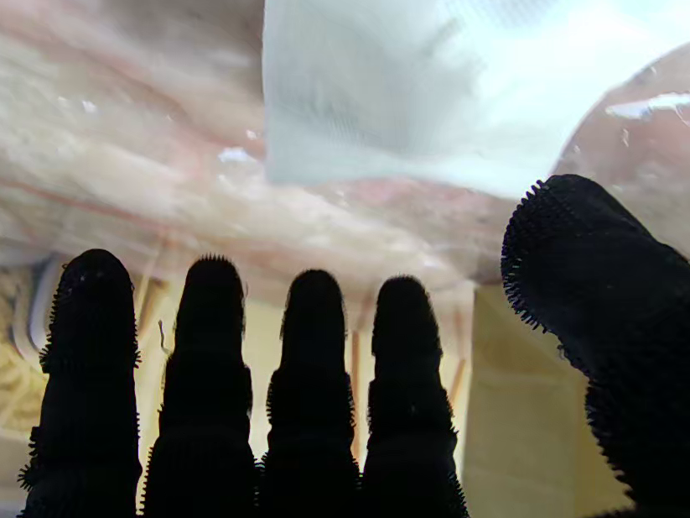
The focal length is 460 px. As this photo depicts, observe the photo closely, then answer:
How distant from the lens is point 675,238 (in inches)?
7.72

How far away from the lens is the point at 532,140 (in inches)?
5.85

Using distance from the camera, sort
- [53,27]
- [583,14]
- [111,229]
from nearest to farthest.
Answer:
[583,14] → [53,27] → [111,229]

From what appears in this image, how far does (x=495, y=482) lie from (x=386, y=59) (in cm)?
22.4

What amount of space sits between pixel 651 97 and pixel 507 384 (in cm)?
17.4

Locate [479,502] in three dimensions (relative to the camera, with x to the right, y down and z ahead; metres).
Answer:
(0.073, 0.133, 0.258)

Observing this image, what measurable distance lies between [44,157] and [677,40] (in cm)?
25.0

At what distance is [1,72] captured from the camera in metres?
0.154

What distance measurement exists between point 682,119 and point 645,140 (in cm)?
1.1

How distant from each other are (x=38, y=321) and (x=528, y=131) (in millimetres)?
477

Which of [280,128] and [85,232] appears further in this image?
[85,232]

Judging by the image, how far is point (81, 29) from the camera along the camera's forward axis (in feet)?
0.421

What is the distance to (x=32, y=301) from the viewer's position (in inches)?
17.19

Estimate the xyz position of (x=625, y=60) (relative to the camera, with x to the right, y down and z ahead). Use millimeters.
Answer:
(65, -47, 116)

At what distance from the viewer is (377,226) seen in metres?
0.233

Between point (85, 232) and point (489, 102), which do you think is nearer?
point (489, 102)

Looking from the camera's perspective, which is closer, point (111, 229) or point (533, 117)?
point (533, 117)

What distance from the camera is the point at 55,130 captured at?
0.189 metres

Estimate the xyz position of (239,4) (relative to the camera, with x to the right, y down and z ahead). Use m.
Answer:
(-0.027, -0.063, 0.113)

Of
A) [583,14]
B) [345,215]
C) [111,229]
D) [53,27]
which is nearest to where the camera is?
[583,14]

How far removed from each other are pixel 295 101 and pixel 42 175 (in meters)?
0.181

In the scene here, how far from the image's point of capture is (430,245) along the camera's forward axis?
0.246 m

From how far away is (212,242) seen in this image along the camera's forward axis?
30.6 centimetres
